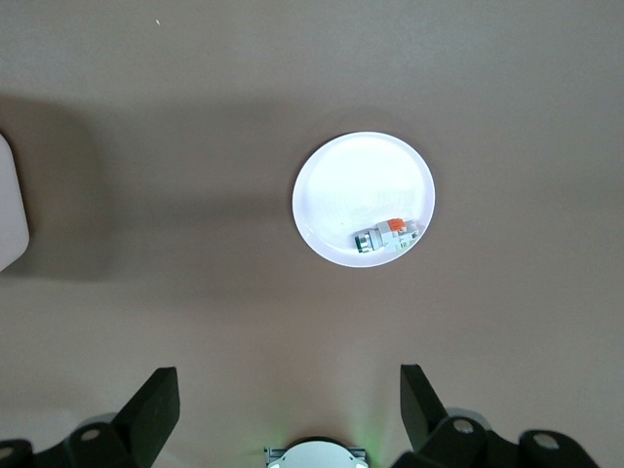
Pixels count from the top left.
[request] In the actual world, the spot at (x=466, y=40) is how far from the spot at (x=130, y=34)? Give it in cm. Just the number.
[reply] 39.0
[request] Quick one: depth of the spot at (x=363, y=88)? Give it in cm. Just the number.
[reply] 45.6
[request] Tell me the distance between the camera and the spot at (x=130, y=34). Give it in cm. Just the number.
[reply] 43.2
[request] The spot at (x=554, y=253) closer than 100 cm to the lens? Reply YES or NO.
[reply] YES
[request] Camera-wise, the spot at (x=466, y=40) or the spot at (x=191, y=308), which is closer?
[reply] spot at (x=466, y=40)
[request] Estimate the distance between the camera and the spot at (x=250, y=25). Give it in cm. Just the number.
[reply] 42.9
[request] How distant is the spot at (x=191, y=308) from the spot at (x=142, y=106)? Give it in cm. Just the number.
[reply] 29.4
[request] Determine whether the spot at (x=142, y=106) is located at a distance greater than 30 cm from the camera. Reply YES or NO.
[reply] YES
